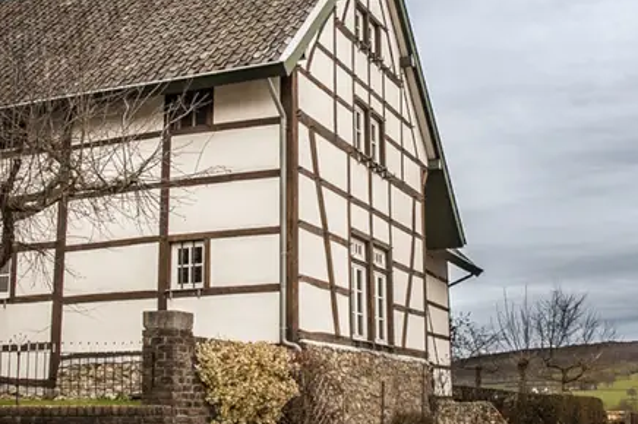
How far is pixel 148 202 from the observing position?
1790cm

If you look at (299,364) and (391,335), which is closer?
(299,364)

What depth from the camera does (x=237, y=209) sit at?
56.8 feet

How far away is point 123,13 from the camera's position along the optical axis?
21.4m

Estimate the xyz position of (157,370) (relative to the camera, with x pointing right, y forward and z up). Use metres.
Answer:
(-2.03, 13.04, -2.00)

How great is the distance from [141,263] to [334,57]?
5.45m

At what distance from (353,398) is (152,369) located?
214 inches

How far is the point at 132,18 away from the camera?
68.9 feet

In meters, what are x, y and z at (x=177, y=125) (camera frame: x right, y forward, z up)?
(-2.48, 18.09, 1.54)

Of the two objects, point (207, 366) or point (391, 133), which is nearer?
point (207, 366)

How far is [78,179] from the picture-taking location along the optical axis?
48.3 feet

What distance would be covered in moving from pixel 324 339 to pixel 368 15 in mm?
7706

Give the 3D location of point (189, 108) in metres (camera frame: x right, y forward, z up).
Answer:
(-2.20, 17.50, 1.76)

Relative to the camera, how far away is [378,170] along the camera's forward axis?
21292 millimetres

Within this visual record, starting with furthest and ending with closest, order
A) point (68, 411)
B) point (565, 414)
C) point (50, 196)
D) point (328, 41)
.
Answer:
1. point (565, 414)
2. point (328, 41)
3. point (50, 196)
4. point (68, 411)

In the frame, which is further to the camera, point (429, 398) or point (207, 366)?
point (429, 398)

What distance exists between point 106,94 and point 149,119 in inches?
33.9

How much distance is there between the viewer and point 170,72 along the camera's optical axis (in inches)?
699

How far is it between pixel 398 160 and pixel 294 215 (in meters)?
6.42

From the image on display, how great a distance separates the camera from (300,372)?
1545 cm

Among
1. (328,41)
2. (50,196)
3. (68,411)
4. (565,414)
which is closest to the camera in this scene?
(68,411)

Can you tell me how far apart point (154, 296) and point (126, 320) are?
2.11ft

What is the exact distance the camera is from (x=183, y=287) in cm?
1749
